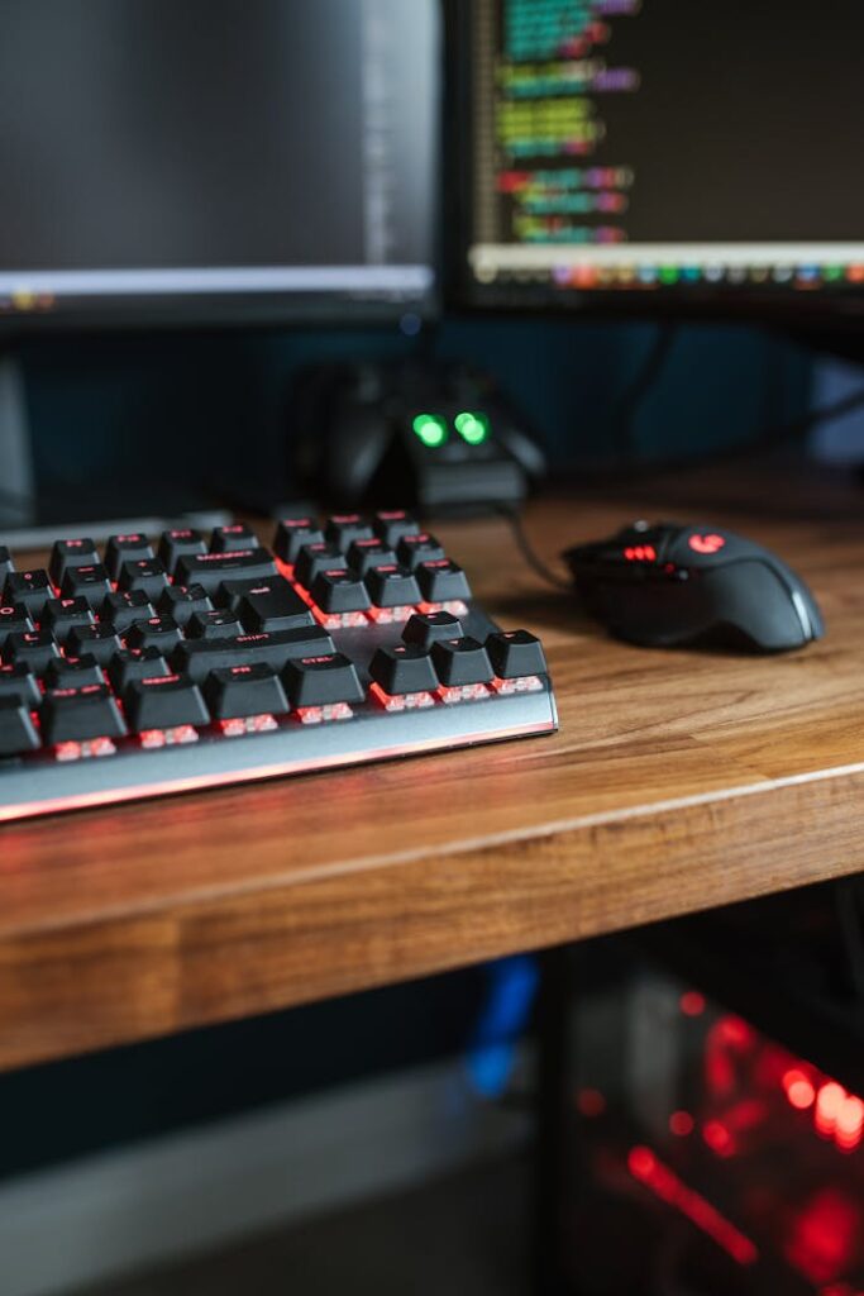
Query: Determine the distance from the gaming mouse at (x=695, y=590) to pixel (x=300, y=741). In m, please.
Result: roughly 0.195 m
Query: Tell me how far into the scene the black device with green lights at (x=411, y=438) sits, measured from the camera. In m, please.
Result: Estimated at 1.047 m.
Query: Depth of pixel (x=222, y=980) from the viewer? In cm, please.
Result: 64.7 cm from the camera.
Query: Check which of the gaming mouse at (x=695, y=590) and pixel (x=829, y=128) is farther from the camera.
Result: Pixel (x=829, y=128) is further.
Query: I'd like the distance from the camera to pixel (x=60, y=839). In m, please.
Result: Somewhere near 0.664 m.
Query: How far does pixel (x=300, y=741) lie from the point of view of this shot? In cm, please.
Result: That's 70.0 cm.
